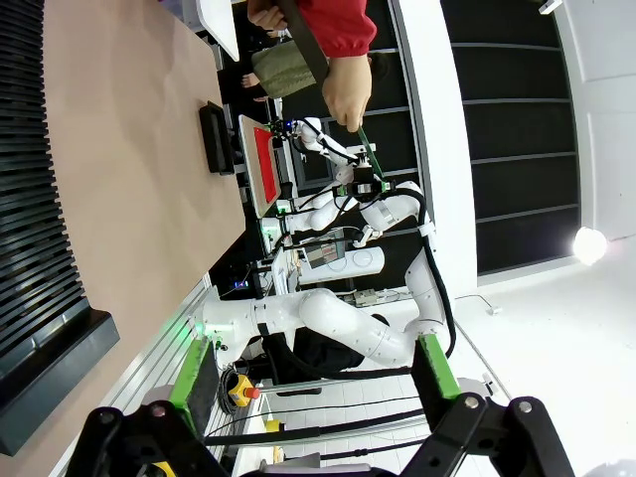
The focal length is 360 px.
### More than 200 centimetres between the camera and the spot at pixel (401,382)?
Yes.

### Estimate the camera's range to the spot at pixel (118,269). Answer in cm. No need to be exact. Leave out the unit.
40

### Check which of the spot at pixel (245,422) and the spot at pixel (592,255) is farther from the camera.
spot at pixel (592,255)

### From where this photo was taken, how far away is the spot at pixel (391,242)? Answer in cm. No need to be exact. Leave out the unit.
514

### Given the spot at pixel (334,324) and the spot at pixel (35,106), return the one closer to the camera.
spot at pixel (35,106)

